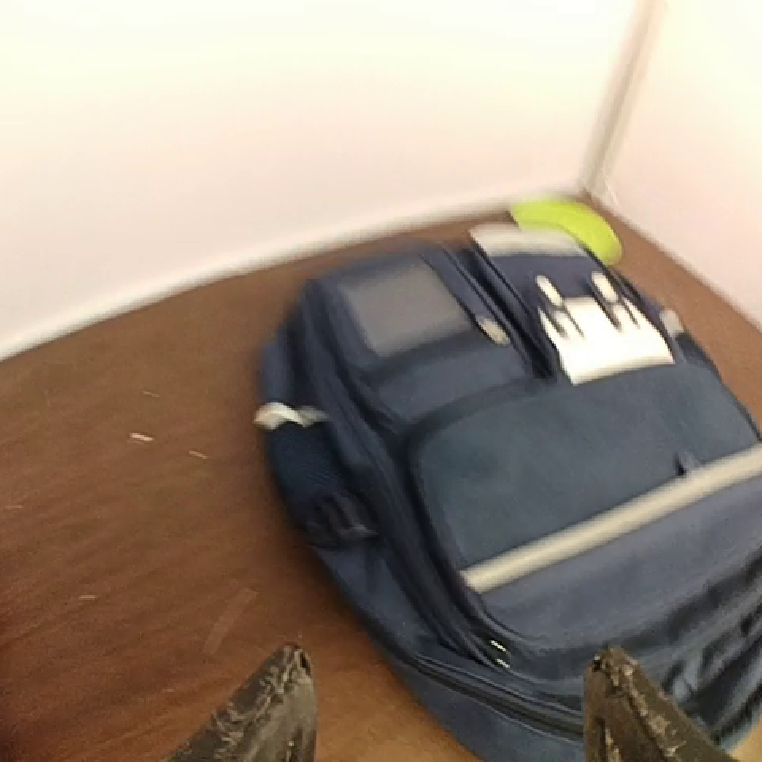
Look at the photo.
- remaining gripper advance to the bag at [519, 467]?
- 196 mm.
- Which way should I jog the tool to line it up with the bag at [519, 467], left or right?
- Right.
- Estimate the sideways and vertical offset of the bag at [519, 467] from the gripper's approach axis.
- 41 mm right; 74 mm down.
